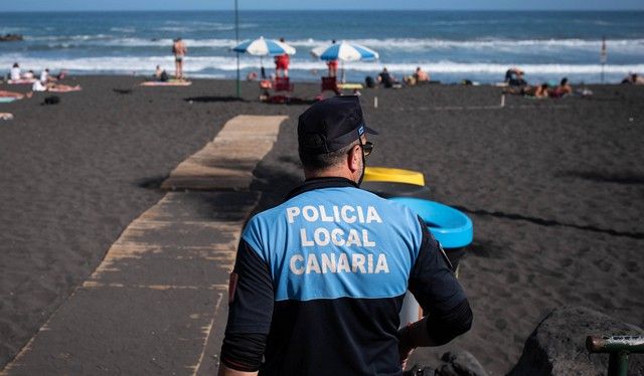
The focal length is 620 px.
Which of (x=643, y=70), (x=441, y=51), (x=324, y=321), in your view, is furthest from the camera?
(x=441, y=51)

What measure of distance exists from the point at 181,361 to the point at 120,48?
50.4 meters

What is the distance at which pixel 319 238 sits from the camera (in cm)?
178

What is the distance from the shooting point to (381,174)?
6074 millimetres

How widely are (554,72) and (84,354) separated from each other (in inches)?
1324

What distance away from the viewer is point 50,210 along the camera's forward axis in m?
7.81

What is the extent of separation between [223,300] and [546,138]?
9701 mm

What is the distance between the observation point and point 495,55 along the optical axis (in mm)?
45281

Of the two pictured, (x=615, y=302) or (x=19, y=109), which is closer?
(x=615, y=302)

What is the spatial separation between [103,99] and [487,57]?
102 ft

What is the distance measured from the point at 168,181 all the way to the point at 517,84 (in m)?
18.2

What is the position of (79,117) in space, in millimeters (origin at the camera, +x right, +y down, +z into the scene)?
(-6126, -1796, 15766)

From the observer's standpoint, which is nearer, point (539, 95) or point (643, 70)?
point (539, 95)

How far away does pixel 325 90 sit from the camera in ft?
63.5

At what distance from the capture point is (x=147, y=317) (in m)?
4.63

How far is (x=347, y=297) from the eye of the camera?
1812 mm

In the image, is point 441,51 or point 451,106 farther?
point 441,51

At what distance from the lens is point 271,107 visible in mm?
17859

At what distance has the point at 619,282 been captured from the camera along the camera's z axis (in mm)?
5910

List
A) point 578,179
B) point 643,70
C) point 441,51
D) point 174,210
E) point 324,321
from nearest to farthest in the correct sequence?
1. point 324,321
2. point 174,210
3. point 578,179
4. point 643,70
5. point 441,51

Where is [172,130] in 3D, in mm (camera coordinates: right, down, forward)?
(-3325, -1287, 13859)

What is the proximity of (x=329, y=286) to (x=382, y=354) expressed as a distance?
300 mm

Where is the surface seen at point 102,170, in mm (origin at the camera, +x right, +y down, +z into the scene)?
(-3522, -282, 9977)
